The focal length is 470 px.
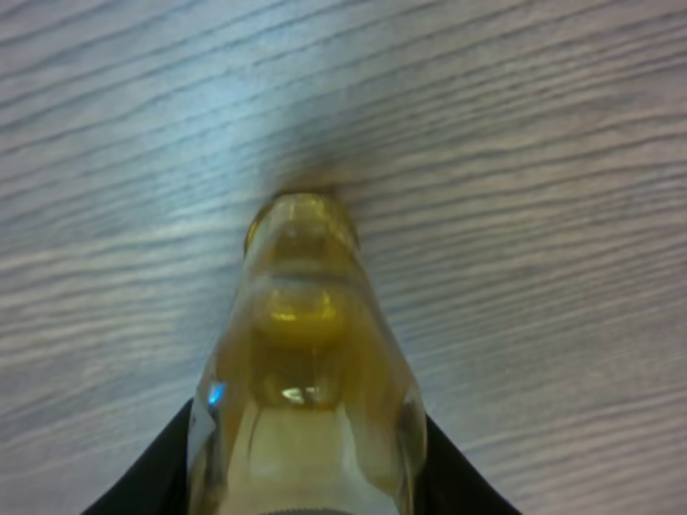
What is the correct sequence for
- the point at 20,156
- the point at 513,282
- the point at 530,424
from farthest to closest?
the point at 530,424 → the point at 513,282 → the point at 20,156

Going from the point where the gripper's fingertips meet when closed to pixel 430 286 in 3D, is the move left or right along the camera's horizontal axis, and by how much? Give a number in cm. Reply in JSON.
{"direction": "right", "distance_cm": 4.8}

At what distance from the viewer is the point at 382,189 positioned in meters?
0.216

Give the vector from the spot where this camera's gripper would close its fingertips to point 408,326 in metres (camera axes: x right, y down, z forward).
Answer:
(0.038, 0.001, 0.143)

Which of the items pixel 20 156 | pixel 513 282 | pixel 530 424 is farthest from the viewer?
pixel 530 424

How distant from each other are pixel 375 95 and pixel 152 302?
0.465 ft

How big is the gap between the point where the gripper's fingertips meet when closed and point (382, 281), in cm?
13.9

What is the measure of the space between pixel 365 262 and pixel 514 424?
0.425 ft

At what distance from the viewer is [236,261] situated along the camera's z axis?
0.218m

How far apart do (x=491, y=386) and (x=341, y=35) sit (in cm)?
19.2

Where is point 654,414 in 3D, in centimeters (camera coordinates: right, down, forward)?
(17.6, 8.9, 27.2)

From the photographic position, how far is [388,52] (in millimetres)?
199

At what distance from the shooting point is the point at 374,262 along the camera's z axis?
0.226 m

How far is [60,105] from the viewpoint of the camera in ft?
0.621

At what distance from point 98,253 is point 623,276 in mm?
259

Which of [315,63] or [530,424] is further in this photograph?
[530,424]

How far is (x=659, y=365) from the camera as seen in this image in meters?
0.262

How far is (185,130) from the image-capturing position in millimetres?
198

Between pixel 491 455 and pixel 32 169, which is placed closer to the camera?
pixel 32 169

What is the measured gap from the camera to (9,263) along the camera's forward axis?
8.08 inches

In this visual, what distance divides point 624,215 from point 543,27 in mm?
99

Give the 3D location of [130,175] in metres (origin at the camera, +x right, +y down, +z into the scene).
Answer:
(-0.095, -0.037, 0.201)

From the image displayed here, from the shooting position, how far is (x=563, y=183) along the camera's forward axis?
0.226 m

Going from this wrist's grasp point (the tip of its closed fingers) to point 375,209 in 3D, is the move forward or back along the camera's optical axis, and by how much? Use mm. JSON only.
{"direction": "forward", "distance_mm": 124}

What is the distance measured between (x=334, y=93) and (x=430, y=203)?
6.7cm

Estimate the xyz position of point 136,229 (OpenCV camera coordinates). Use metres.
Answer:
(-0.095, -0.013, 0.208)
